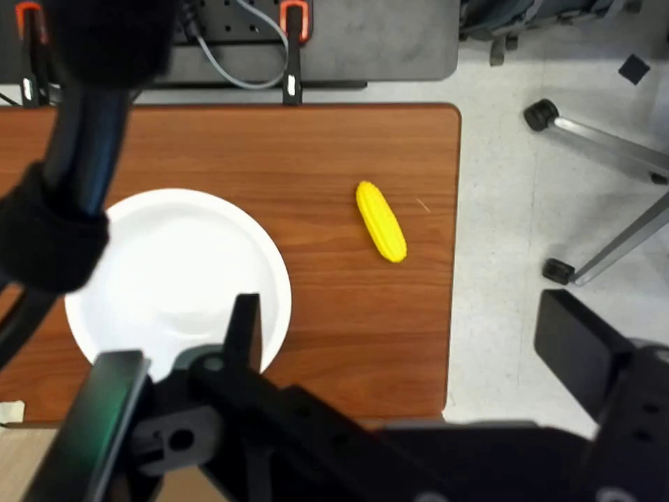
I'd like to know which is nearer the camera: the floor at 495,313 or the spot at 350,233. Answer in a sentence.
The spot at 350,233 sits closer.
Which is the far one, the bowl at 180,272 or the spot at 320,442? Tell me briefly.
The bowl at 180,272.
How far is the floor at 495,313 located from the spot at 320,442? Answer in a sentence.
I'd say 131.7 cm.
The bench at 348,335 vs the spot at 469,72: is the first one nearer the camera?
yes
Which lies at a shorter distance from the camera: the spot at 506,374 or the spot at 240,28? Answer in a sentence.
The spot at 240,28 is the nearer one.
